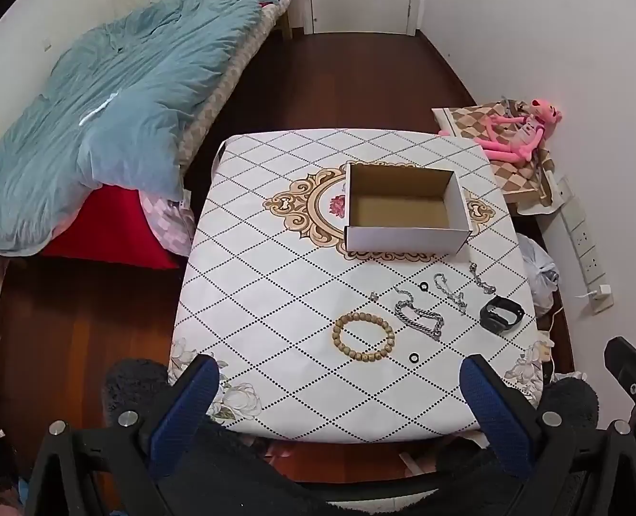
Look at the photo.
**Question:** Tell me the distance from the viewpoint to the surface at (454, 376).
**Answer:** About 346 mm from the camera.

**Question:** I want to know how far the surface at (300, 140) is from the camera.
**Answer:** 584 mm.

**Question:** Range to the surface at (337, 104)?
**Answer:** Roughly 1373 mm.

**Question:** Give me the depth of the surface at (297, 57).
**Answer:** Roughly 1716 mm from the viewpoint.

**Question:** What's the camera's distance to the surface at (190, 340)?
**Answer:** Approximately 398 mm.

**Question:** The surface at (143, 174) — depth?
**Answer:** The surface at (143, 174) sits about 498 mm away.

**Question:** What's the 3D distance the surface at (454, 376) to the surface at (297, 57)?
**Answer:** About 2117 mm apart.

